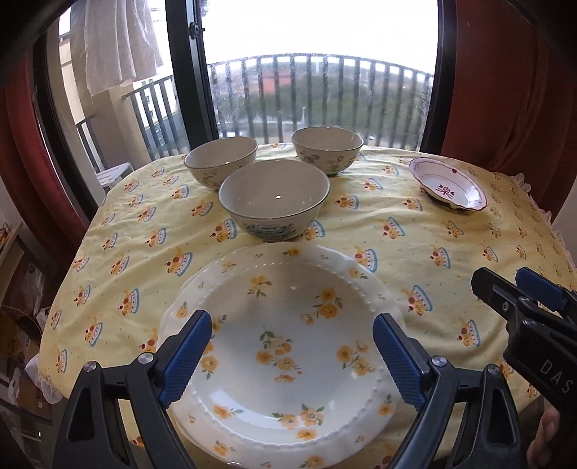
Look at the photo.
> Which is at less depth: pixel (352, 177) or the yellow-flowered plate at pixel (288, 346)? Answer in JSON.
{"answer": "yellow-flowered plate at pixel (288, 346)"}
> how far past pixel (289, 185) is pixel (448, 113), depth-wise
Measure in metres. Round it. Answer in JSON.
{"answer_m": 0.16}
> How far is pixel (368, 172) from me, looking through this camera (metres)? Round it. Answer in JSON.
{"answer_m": 0.39}
